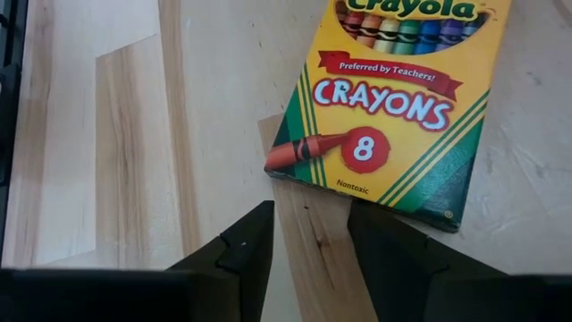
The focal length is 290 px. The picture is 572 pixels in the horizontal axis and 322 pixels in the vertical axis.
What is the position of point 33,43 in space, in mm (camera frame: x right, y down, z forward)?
(-132, -62, 151)

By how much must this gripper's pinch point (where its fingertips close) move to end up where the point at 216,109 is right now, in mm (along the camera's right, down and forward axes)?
(-39, -40, 10)

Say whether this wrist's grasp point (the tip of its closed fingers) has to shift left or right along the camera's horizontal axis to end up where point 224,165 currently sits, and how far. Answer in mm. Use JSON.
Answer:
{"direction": "left", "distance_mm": 34}

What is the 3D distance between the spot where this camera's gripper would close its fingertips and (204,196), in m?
0.042

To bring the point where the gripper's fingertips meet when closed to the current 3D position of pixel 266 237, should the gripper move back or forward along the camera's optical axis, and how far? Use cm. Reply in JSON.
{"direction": "back", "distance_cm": 2.6}

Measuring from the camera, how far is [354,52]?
10.3cm

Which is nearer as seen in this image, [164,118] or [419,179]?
[419,179]

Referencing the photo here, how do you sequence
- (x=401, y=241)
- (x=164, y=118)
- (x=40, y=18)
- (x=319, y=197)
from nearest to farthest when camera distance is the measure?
(x=401, y=241)
(x=319, y=197)
(x=164, y=118)
(x=40, y=18)

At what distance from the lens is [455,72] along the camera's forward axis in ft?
0.300

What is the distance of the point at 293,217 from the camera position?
0.336ft

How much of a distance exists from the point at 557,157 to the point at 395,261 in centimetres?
6.7

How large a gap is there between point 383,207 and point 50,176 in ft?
0.456

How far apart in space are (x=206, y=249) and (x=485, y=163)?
90 millimetres

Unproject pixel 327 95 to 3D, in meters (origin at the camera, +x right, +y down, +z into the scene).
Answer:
(0.014, -0.023, 0.102)

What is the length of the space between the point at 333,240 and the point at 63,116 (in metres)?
0.134

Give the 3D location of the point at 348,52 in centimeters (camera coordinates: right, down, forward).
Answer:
(2.2, -3.9, 10.4)

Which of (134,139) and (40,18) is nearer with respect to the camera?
(134,139)

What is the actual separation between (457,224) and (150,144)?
114 mm

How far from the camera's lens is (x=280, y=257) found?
9.9 cm

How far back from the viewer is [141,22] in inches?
5.51

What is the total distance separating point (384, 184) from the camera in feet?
0.289

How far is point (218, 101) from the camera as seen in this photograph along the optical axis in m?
0.120

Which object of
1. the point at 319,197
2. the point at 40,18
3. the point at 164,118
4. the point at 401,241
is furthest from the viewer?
the point at 40,18

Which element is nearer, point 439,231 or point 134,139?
point 439,231

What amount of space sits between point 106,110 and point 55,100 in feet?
0.100

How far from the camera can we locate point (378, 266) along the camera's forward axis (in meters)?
0.081

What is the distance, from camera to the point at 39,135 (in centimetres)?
13.4
